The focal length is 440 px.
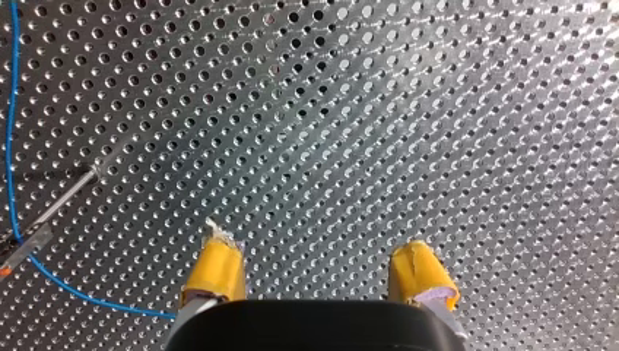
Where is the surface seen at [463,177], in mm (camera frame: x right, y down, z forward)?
(145, -10, 419)

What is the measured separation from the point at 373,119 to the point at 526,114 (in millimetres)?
137

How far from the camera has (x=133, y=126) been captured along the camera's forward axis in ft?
1.289

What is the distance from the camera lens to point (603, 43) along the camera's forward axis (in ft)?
1.205

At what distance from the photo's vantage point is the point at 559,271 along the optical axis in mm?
468

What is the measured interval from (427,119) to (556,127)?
119 mm

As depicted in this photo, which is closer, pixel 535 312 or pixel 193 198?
pixel 193 198

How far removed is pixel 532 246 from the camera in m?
0.454

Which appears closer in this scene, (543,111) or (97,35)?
(97,35)

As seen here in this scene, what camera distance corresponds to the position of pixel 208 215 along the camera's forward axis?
17.09 inches

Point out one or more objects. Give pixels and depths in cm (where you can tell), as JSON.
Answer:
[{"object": "perforated table", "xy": [409, 110], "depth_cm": 39.0}, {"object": "cable", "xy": [9, 146]}, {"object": "slim rod", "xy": [73, 190], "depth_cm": 37.2}]

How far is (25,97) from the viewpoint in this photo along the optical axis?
0.381 metres

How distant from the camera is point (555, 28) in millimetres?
362

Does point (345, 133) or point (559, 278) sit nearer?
point (345, 133)

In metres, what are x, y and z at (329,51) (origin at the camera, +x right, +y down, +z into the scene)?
(0.015, -0.114, 0.368)

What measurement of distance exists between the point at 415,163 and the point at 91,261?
13.43 inches

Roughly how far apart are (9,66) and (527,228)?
1.640 ft

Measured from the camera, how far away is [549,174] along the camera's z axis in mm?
419
